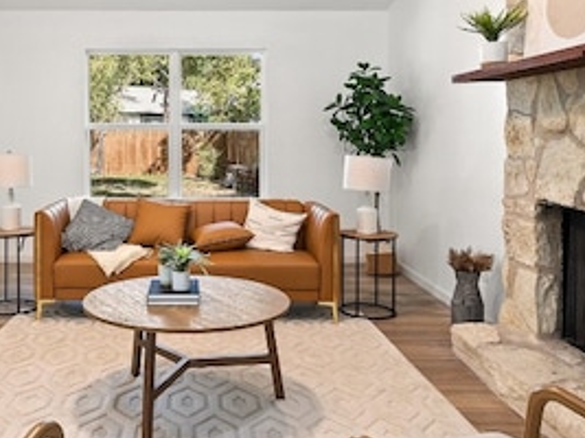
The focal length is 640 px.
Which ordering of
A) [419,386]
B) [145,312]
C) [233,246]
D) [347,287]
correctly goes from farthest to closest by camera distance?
[347,287] → [233,246] → [419,386] → [145,312]

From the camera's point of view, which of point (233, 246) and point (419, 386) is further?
point (233, 246)

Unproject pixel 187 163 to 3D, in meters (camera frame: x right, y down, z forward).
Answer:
(-1.08, -0.57, 6.37)

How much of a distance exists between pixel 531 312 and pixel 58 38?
4693mm

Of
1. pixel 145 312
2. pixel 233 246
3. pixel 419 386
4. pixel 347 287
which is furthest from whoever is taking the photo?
pixel 347 287

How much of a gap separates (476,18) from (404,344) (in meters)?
1.93

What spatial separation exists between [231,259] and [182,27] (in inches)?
109

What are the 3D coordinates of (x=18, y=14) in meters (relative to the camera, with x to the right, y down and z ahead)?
(-2.69, -2.01, 5.77)

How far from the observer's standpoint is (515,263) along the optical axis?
12.5 feet

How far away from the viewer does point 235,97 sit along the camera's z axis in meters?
6.35

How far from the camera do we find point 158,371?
3.43 m

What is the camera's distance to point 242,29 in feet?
20.2

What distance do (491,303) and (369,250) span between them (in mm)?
1788

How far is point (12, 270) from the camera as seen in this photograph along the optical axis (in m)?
5.60

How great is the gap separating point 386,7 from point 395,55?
515mm

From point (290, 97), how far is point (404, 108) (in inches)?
48.1

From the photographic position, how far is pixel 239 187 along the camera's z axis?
6.48 meters

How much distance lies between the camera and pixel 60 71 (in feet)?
19.4

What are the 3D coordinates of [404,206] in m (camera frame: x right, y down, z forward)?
(0.94, -0.14, 6.00)

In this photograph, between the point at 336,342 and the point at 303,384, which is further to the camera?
the point at 336,342

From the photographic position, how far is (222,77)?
20.7 ft

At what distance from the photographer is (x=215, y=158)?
6.41m

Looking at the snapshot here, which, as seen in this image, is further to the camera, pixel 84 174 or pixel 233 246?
pixel 84 174
